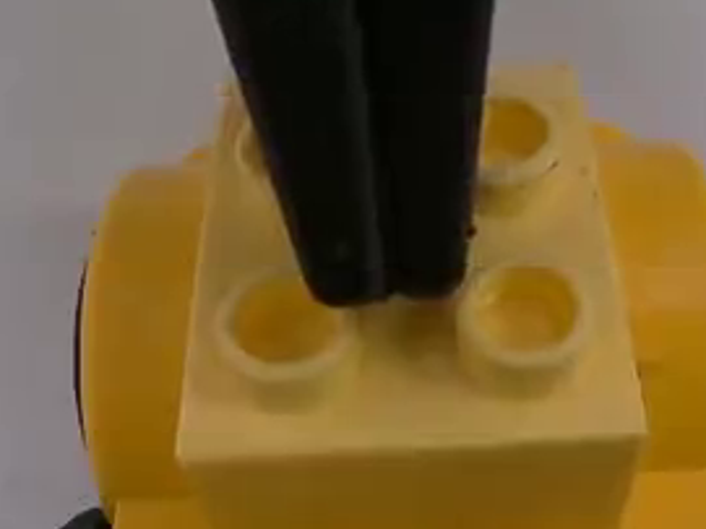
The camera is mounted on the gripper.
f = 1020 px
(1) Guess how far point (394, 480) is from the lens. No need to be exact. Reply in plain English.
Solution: The distance from the camera to point (394, 480) is 7 centimeters.
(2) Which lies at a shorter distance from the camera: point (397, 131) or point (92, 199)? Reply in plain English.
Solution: In the depth comparison of point (397, 131) and point (92, 199), the closer one is point (397, 131).
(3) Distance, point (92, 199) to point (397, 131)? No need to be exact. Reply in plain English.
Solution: Point (92, 199) and point (397, 131) are 8 centimeters apart.
